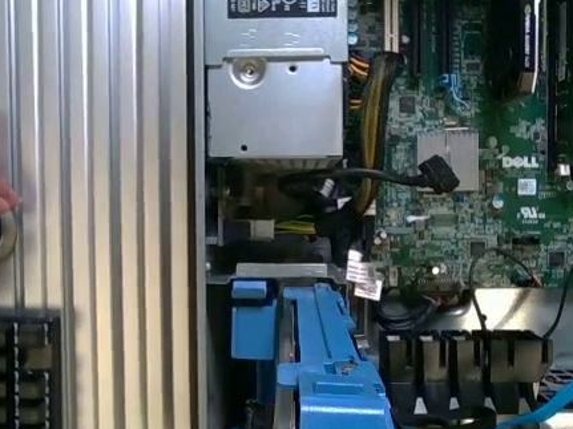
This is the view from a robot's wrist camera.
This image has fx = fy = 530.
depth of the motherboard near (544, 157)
387 millimeters.
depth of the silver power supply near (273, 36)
243 millimeters.
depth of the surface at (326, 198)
390 millimeters.
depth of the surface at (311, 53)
242 millimeters.
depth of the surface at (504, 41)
343 millimeters.
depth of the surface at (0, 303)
419 millimeters.
